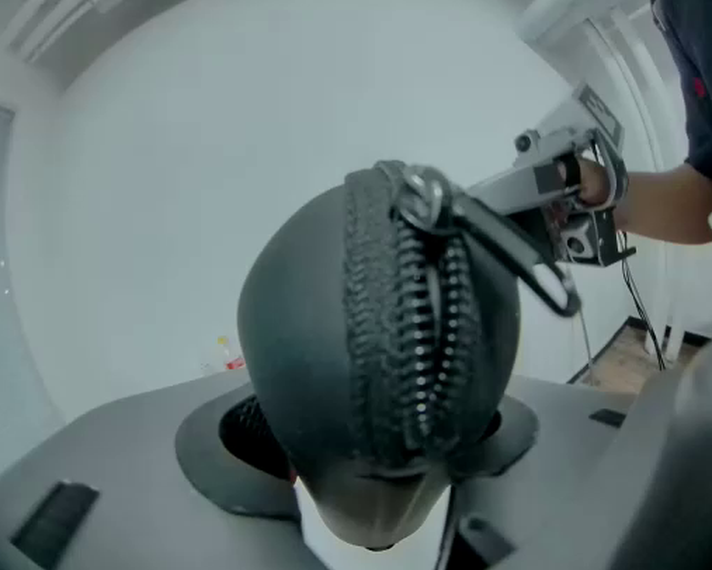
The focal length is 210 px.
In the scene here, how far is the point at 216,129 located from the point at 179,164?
0.579 ft

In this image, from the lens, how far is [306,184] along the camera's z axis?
0.58 metres

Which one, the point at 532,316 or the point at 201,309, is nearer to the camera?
the point at 532,316

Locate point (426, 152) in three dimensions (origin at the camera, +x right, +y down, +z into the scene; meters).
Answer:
(0.233, -0.434, 0.596)

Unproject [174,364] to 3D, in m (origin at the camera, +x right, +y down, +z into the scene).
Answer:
(-0.666, 0.314, 0.643)

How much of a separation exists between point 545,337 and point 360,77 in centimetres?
104.3

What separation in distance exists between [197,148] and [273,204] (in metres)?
0.35

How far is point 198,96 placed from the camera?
472 mm

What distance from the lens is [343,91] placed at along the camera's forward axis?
1.729ft

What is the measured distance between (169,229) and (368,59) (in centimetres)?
91.7

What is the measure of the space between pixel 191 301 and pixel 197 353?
187 millimetres

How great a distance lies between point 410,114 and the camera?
0.56 m

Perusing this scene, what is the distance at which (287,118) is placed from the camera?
0.53 m

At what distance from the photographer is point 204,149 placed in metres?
0.52

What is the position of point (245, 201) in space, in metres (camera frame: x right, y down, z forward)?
(-0.342, -0.248, 0.574)

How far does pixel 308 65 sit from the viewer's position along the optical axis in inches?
19.36

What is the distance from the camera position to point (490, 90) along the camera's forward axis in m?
0.56

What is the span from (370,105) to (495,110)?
0.53m

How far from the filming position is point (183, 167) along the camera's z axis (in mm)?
526
